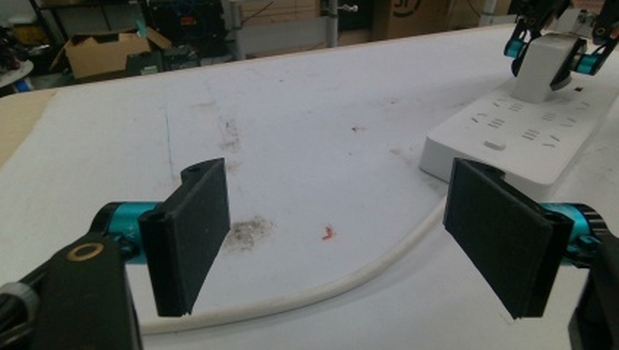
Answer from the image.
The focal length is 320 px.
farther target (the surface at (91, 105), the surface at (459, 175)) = surface at (91, 105)
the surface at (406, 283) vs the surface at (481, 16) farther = surface at (481, 16)
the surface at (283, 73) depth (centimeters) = 43.4
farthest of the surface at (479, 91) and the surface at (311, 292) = surface at (479, 91)
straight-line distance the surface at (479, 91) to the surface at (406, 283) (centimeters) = 29.8
